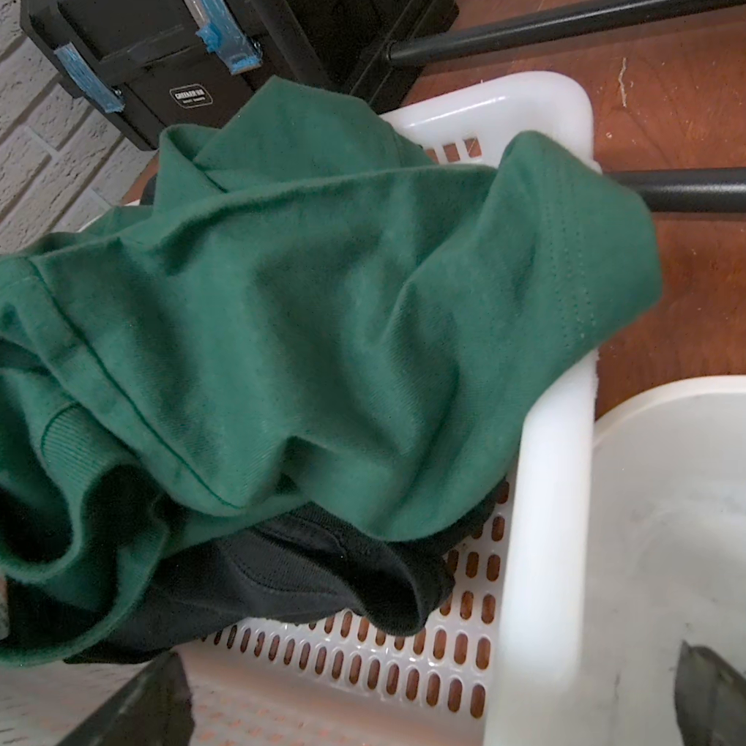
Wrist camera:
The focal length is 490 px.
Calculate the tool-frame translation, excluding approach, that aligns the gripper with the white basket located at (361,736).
Left 3.0 cm / down 10.4 cm
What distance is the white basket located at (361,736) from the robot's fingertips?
About 12.0 cm
